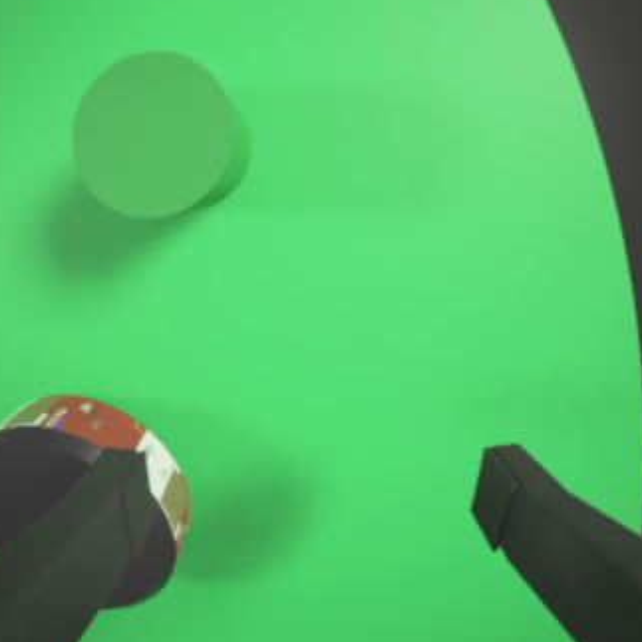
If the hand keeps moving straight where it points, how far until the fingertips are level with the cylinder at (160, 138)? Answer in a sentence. The axial distance from the jaws to the cylinder at (160, 138) is 0.7 in.
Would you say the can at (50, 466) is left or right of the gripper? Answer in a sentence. In this image, the can at (50, 466) sits on the gripper's left.
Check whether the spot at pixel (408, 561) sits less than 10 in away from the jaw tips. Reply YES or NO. YES
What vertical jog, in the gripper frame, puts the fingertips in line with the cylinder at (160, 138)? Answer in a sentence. In the tool frame, the up-or-down offset from the tool line to the cylinder at (160, 138) is 3.1 in up.
